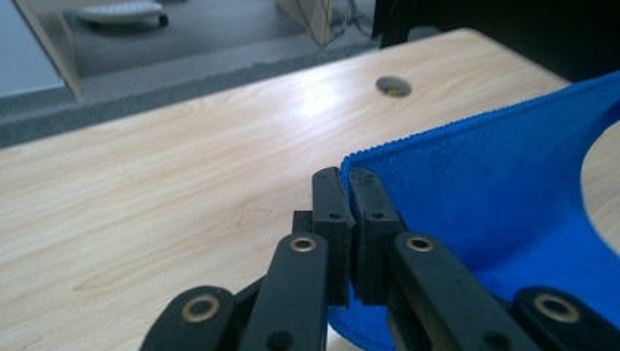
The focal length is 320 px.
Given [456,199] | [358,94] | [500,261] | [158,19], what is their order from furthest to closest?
[158,19] > [358,94] > [500,261] > [456,199]

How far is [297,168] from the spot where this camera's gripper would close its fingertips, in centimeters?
20.9

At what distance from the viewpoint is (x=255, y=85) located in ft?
1.334

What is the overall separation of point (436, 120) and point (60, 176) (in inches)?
15.91

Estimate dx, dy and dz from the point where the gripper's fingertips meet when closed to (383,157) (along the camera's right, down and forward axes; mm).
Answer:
(22, -15, 25)

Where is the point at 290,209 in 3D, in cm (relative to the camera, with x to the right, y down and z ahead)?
(-1.8, 3.1, 28.8)

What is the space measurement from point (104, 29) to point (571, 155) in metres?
1.953

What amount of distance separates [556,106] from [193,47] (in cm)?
162.2

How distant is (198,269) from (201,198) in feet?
0.227

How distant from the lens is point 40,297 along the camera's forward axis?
225 mm

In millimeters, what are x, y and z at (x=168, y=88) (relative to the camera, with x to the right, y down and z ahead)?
(-588, -362, 1312)

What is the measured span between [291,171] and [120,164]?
0.167 metres

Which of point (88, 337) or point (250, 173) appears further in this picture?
point (250, 173)

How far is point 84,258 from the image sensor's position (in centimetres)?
24.5

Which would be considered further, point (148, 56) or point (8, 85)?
point (148, 56)

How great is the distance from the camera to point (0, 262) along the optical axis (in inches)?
9.39

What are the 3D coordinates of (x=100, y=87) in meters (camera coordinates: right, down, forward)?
(-0.862, -0.363, 1.290)

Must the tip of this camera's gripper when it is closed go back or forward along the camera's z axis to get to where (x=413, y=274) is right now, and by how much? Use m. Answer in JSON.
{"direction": "back", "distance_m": 0.050}

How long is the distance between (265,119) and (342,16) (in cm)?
171.2

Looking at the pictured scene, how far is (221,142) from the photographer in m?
0.337

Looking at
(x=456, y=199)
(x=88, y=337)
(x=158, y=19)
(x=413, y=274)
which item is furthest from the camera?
(x=158, y=19)

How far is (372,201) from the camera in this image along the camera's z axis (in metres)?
0.089

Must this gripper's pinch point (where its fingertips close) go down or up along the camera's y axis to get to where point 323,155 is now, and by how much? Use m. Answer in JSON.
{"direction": "up", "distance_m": 0.028}

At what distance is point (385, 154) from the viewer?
0.138 m

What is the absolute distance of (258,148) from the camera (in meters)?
0.335

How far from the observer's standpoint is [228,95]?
15.29 inches

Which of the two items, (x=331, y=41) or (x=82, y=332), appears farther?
(x=331, y=41)
